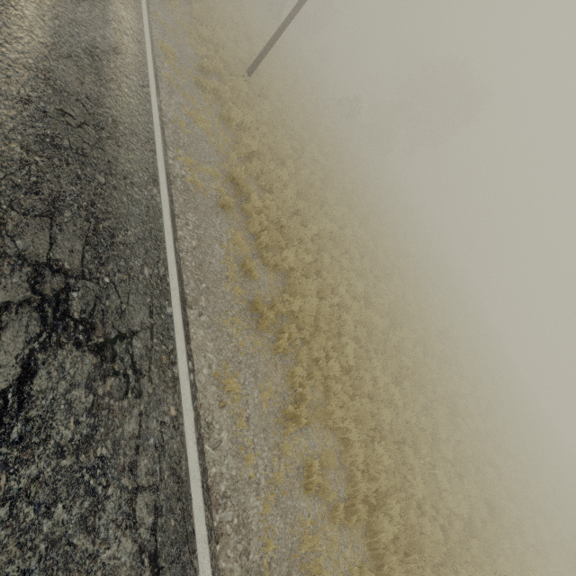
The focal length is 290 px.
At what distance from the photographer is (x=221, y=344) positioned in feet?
18.1

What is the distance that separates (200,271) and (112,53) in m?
6.13

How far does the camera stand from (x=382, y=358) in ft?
32.4

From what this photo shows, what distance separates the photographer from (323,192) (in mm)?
14969

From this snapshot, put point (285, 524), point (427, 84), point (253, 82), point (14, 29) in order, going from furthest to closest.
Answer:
1. point (427, 84)
2. point (253, 82)
3. point (14, 29)
4. point (285, 524)

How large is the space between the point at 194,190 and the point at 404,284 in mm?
13762

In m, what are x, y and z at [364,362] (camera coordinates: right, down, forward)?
(2.33, 2.28, 8.83)

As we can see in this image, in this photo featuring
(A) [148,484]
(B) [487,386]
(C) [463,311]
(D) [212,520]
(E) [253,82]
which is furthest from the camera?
(C) [463,311]

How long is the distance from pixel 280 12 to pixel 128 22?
30879mm

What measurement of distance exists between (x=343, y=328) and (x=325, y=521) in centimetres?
510

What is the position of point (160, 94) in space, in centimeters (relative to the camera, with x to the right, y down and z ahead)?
(-361, -547, 816)

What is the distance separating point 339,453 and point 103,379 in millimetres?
5234

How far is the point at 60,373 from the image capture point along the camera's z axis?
3.35m

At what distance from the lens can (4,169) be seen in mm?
3959

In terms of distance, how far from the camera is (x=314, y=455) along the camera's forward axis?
584 cm

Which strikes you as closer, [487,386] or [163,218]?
[163,218]

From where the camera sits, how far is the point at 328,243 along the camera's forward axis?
432 inches

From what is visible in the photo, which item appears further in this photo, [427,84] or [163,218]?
[427,84]

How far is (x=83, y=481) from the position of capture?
3055 millimetres

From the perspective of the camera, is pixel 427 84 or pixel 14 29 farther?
pixel 427 84

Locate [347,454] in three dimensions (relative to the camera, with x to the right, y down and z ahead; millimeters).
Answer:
(1325, 3676, 6375)

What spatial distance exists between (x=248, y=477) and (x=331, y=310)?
17.6ft
